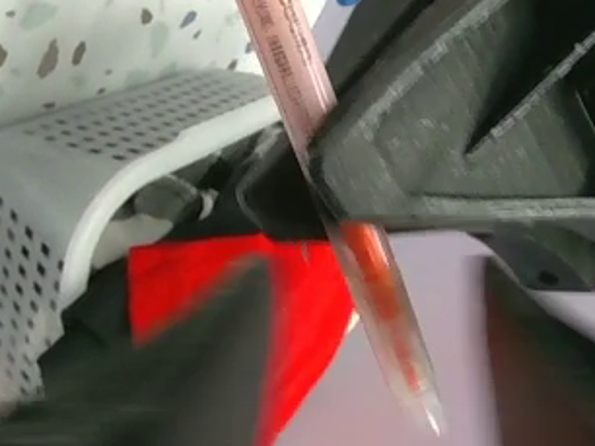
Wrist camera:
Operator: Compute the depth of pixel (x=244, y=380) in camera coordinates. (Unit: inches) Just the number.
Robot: 4.7
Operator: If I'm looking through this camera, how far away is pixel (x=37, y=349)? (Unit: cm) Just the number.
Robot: 36.4
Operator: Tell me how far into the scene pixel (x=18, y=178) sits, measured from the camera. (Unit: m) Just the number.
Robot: 0.357
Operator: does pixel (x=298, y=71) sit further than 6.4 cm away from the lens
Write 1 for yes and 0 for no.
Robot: 1
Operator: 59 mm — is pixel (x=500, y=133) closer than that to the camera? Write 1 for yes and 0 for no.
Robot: 0
